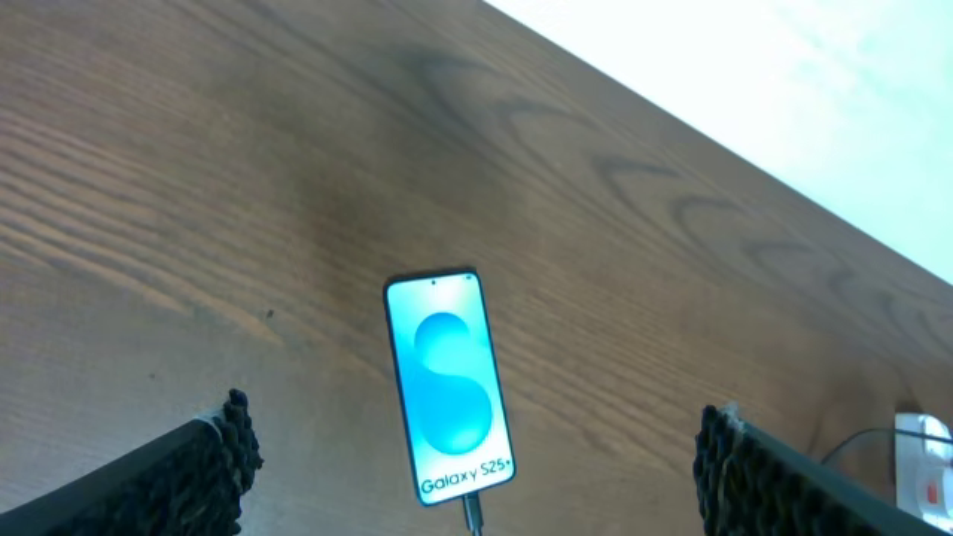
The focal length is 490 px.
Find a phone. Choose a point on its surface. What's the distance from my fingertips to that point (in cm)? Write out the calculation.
Where the fingertips would meet: at (475, 439), depth ≈ 9.5 cm
Phone: at (438, 322), depth ≈ 35.5 cm
Forward = object depth − fingertip depth = 35.5 − 9.5 = 26.0 cm
Right of the fingertips ≈ -3.0 cm
Down from the fingertips ≈ 0.6 cm
Distance = √(forward² + right² + down²) = √(26.0² + (-3.0)² + 0.6²) = 26.2 cm
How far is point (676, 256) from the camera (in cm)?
47.1
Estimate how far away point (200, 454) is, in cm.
8.3
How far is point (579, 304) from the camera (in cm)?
41.6
